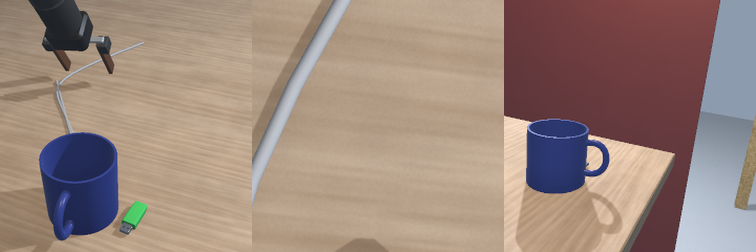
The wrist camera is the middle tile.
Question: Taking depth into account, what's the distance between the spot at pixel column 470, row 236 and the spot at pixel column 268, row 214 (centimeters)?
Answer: Close to 6.3 cm.

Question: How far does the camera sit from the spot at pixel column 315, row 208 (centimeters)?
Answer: Estimated at 16.0 cm.

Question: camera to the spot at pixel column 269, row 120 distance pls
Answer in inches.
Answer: Estimated at 6.3 in.

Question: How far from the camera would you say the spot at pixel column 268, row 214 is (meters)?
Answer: About 0.160 m from the camera.

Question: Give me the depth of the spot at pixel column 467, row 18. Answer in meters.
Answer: I'd say 0.157 m.

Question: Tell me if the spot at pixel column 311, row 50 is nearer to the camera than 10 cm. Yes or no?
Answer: no

